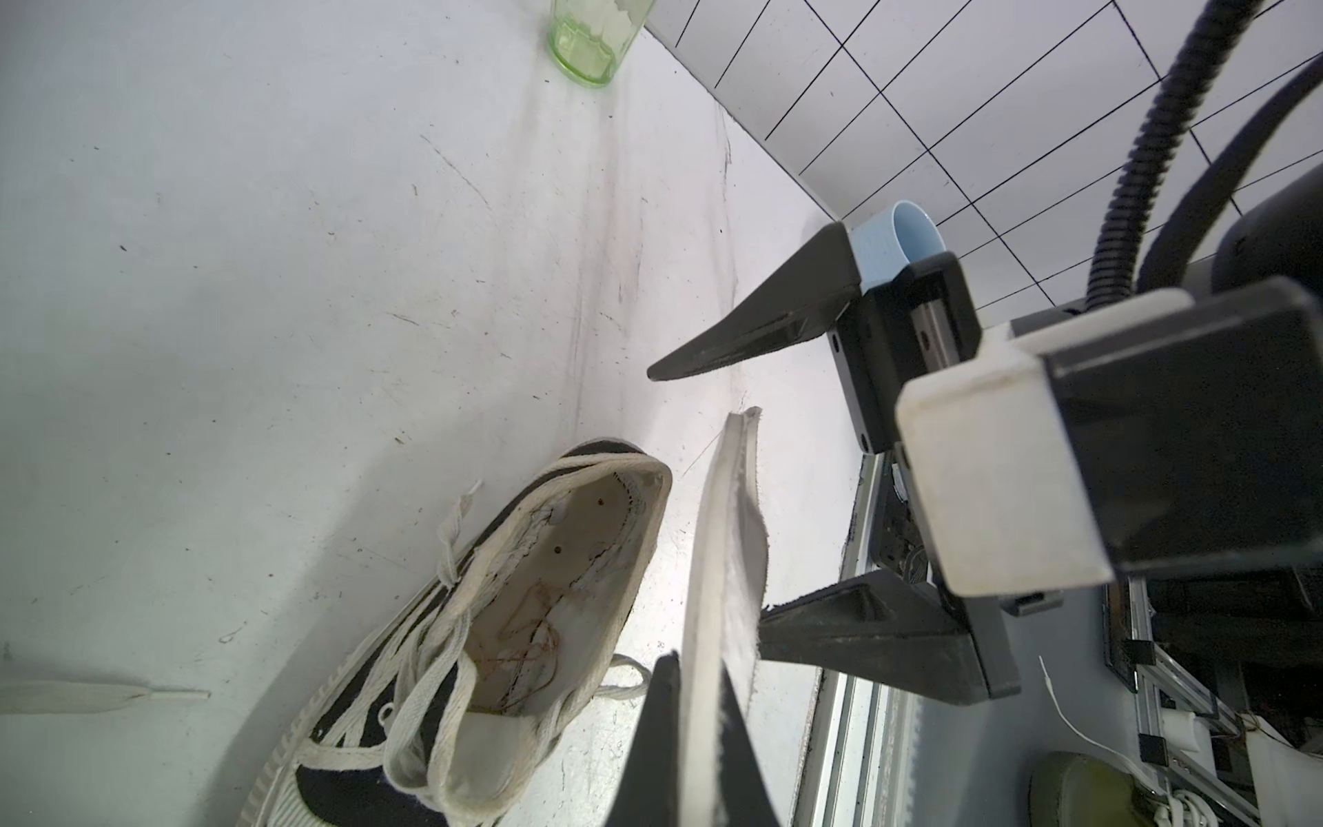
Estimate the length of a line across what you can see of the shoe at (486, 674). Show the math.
True size ~ 8.7 cm
Edge pixels: (406, 606), (560, 737)
Apparent size = sqrt((560 - 406)**2 + (737 - 606)**2) = 202 px
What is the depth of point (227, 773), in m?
0.193
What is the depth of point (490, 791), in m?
0.163
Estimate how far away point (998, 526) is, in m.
0.072
